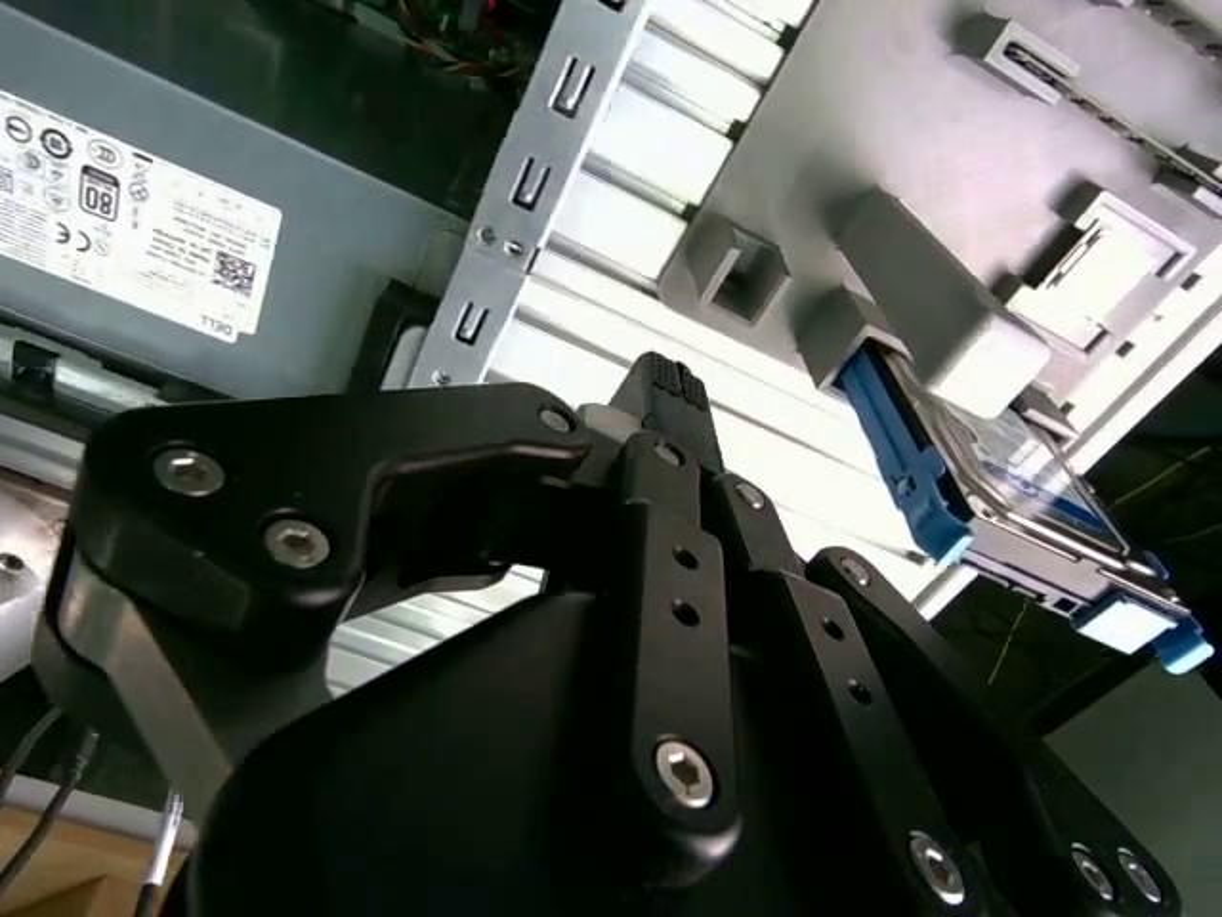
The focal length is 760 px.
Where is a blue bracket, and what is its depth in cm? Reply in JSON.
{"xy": [909, 467], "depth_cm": 27.2}
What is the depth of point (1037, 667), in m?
1.716
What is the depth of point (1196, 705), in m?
1.542
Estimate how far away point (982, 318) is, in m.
0.217
